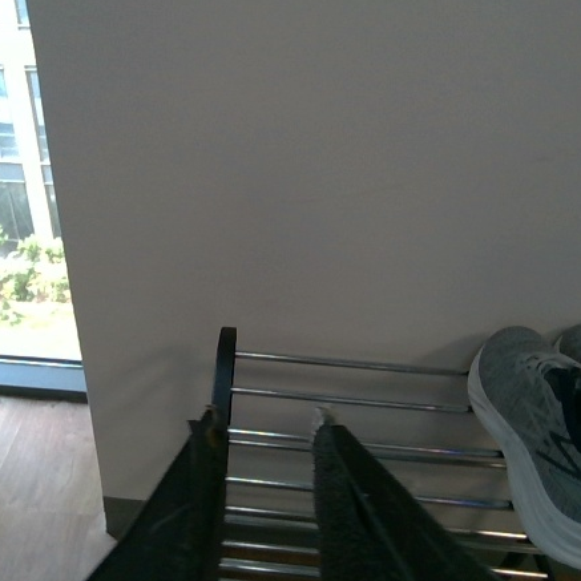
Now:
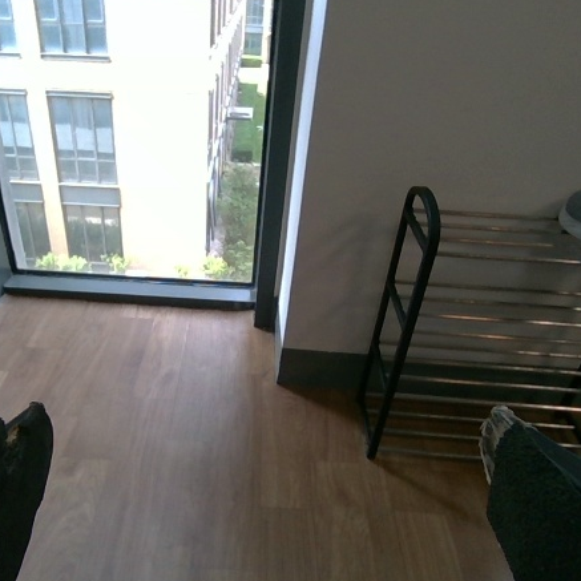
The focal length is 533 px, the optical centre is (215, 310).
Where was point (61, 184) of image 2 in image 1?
[45, 165]
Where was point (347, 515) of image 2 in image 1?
hidden
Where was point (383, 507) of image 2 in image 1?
hidden
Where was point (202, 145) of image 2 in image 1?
hidden
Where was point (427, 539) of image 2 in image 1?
hidden
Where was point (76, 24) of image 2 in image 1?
hidden
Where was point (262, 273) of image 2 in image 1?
hidden
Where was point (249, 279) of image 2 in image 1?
hidden
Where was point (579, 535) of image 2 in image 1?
on the gripper
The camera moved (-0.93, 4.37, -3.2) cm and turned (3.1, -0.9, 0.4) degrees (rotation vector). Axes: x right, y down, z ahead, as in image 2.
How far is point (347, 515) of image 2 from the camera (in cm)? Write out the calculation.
In image 1: hidden, so can't triangulate
Estimated depth ≈ 90.0 cm
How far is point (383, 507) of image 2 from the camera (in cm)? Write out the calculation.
In image 1: hidden, so can't triangulate
Estimated depth ≈ 91.1 cm
